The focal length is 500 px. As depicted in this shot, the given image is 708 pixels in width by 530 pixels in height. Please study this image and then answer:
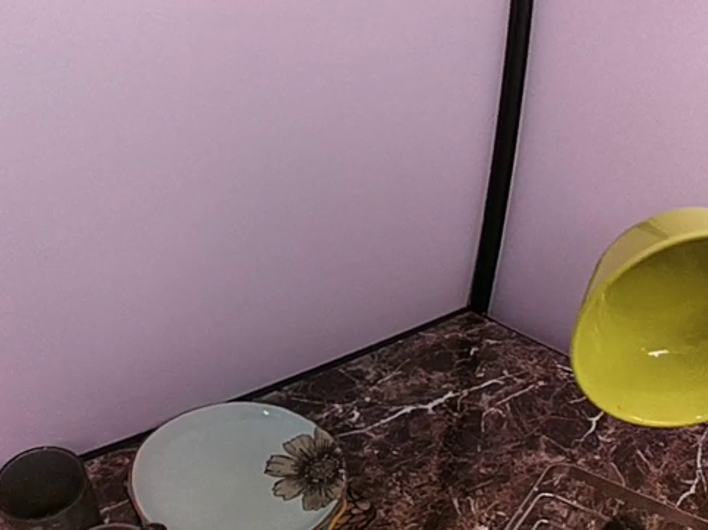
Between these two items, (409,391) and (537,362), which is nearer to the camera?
(409,391)

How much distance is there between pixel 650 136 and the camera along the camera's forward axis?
2.170 ft

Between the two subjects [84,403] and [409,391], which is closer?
[84,403]

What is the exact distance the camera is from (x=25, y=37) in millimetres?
356

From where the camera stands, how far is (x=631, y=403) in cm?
20.7

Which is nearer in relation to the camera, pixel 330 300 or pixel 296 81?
pixel 296 81

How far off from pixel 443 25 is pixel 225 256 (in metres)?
0.46

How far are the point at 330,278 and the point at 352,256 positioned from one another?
4.6cm

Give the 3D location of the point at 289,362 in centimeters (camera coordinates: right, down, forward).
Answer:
(-9.1, 13.6, 69.4)

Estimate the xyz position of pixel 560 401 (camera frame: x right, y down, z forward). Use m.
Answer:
(0.289, 0.190, 0.644)

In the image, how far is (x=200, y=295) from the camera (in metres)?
0.57

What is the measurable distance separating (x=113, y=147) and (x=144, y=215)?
3.18 inches

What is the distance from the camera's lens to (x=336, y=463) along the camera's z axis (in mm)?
438

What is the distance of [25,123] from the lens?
0.38m

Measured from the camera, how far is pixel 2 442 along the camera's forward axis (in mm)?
437

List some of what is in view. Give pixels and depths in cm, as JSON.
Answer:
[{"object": "dark grey mug", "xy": [46, 489], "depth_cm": 37.7}, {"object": "pale teal floral plate", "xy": [232, 476], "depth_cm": 42.3}]

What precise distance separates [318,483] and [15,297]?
0.35m

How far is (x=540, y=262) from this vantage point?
866 millimetres
